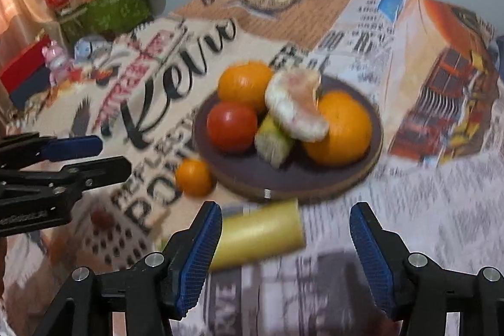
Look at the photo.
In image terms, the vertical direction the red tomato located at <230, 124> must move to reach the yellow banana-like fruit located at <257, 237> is down.
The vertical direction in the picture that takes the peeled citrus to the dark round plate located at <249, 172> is down.
